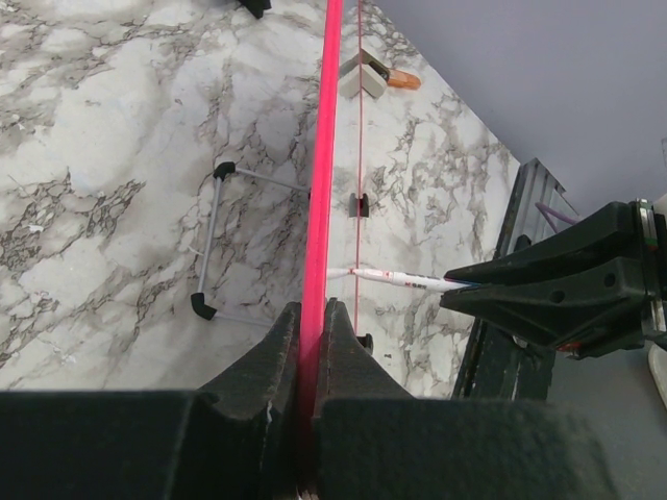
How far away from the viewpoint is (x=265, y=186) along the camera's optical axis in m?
0.457

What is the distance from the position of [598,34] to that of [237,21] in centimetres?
53.0

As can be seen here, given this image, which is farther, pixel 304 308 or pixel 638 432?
pixel 638 432

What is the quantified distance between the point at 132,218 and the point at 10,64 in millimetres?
156

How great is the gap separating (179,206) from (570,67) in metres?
0.652

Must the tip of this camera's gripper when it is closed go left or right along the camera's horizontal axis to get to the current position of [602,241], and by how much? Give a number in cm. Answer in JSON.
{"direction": "right", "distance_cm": 15.9}

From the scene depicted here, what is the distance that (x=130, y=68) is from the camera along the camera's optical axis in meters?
0.422

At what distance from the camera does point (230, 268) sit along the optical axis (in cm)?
39.9

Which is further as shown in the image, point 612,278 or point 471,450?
point 612,278

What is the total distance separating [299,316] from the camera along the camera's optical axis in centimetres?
12.5

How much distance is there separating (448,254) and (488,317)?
27.9cm

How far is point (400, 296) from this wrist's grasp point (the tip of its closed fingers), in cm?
36.9

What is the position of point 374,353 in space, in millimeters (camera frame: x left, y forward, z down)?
(-42, 454, 105)

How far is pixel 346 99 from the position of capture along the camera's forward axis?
592 millimetres

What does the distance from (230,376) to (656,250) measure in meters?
0.249

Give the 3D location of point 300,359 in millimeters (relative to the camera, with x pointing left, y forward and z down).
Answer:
(7, 94, 23)

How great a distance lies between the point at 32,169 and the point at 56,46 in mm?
126

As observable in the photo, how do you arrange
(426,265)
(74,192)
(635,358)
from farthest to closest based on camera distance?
1. (635,358)
2. (426,265)
3. (74,192)

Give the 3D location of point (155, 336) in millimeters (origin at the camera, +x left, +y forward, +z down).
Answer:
(134, 340, 66)

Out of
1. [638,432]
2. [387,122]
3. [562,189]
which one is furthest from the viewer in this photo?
[562,189]

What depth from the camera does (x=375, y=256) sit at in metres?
0.509

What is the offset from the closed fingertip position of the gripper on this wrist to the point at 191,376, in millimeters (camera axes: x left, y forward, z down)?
(102, 195, 76)

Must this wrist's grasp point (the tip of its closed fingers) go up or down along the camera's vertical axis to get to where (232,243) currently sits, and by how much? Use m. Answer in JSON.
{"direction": "up", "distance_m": 0.027}

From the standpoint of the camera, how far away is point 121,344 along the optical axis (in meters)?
0.325

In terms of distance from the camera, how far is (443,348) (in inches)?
20.22

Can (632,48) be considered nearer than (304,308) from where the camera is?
No

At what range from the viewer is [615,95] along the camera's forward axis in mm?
709
